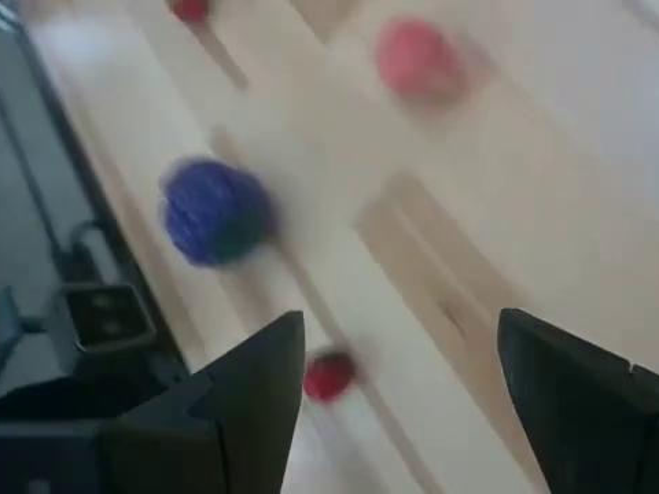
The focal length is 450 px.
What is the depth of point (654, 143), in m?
0.15
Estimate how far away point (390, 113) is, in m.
0.20
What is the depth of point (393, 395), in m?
0.20
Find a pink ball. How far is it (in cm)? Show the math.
Location: (418, 61)
Opposite edges: (376, 57), (457, 57)
Span in the image = 457 - 376 = 81 px
Physical span ≈ 3.2 cm
Depth = focal length × physical span / span in the image = 450 × 3.2 / 81 = 17.8 cm
